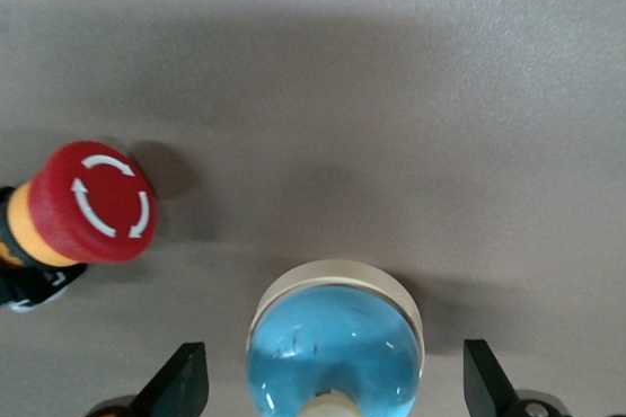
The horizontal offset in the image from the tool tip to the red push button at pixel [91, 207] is 6.6 centimetres left.
